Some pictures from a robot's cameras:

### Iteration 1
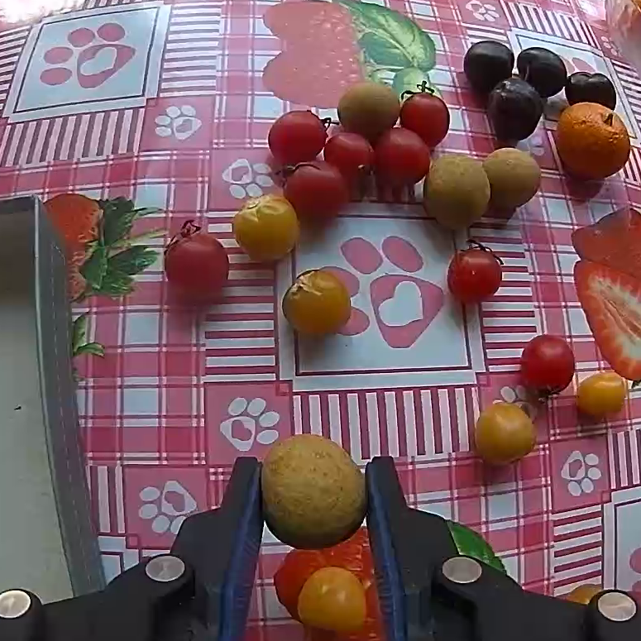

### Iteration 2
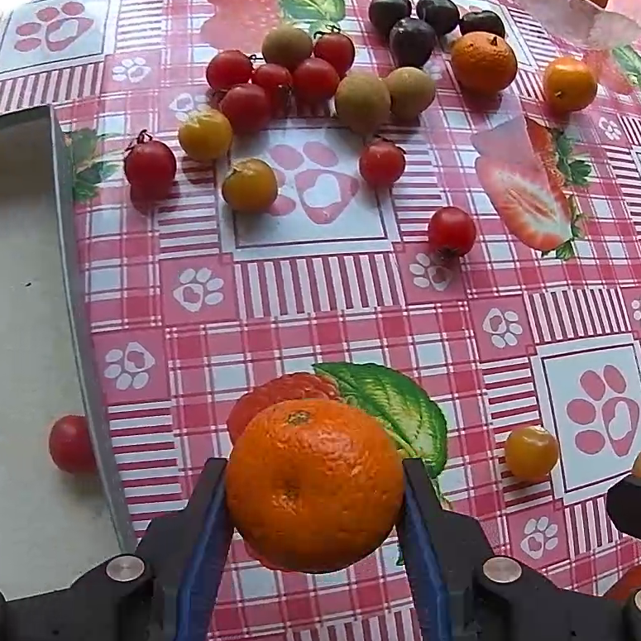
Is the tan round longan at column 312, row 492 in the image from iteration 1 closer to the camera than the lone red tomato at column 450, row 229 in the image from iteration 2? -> yes
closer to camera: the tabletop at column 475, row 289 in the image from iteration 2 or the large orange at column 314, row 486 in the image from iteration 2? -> the large orange
